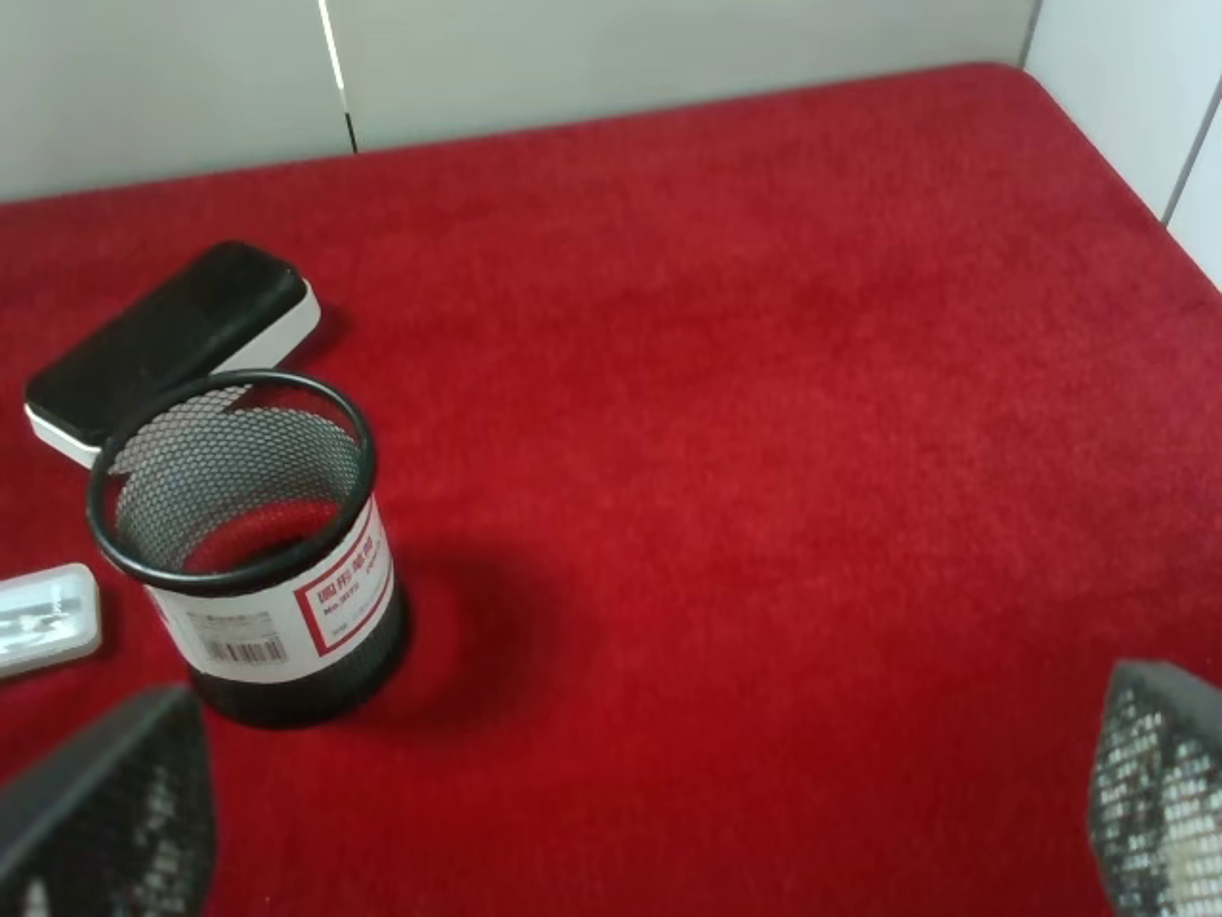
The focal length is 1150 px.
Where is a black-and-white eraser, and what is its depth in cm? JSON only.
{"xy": [174, 344], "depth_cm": 49.8}
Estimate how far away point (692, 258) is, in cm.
57.4
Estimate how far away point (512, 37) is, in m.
0.627
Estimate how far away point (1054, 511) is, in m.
0.460
